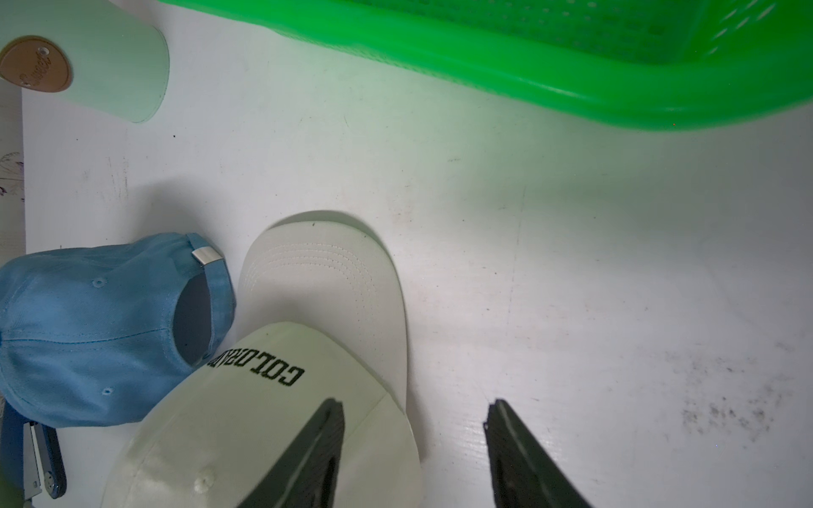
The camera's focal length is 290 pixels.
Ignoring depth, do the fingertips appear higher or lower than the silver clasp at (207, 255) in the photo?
lower
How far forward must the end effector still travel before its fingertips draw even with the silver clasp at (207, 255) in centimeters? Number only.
18.0
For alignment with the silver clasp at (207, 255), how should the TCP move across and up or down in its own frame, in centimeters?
left by 19.7 and down by 3.8
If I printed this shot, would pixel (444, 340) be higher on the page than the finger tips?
yes
